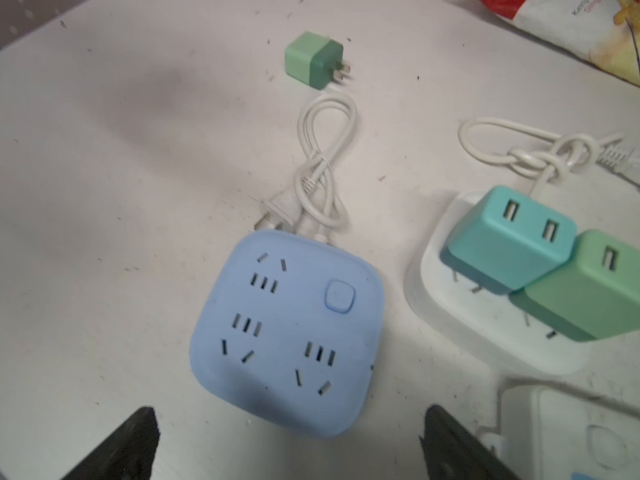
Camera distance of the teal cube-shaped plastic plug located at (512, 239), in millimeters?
134 mm from the camera.
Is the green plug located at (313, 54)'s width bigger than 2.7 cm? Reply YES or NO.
YES
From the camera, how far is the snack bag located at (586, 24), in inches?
Estimated at 11.5 in.
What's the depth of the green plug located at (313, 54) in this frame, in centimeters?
It's roughly 27.8 cm from the lens.
